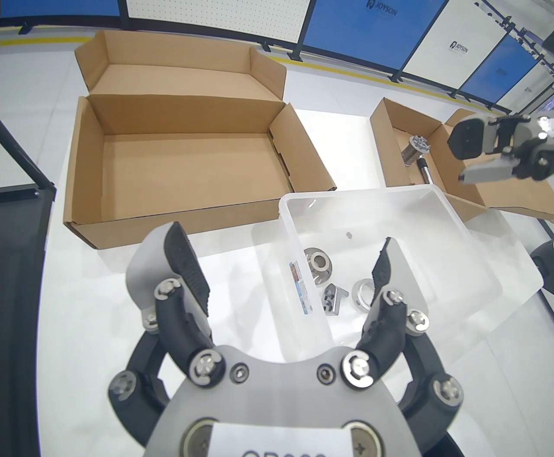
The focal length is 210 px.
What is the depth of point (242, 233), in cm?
31.1
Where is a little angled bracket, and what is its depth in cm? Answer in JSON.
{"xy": [333, 296], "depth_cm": 28.9}
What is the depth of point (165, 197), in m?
0.306
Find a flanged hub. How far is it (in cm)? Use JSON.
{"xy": [318, 262], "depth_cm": 30.9}
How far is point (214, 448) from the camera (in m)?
0.045
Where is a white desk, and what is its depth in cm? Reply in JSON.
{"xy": [95, 294], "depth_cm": 23.0}
